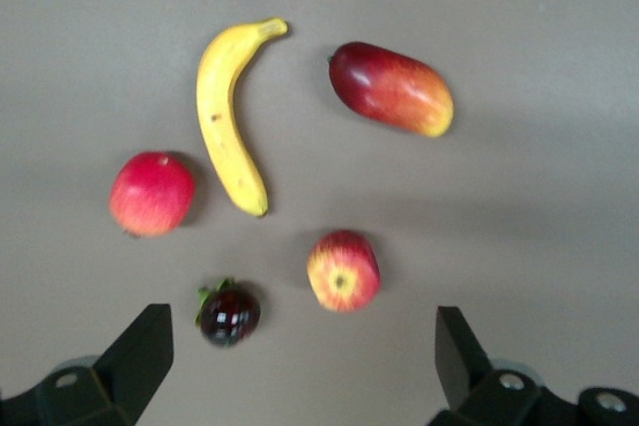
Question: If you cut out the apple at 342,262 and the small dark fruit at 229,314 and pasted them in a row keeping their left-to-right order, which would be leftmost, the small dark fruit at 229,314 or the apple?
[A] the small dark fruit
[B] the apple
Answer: A

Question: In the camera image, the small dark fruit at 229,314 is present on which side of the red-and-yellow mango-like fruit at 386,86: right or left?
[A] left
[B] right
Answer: A

